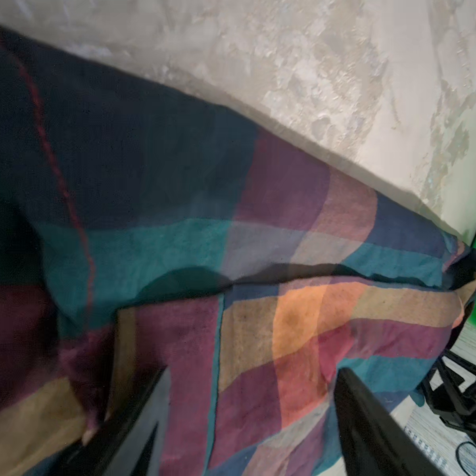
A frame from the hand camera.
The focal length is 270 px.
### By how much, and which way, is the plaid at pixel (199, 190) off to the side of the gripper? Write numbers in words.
left by two centimetres

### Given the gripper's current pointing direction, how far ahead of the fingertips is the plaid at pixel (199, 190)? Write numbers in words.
three centimetres

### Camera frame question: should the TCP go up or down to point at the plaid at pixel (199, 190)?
up

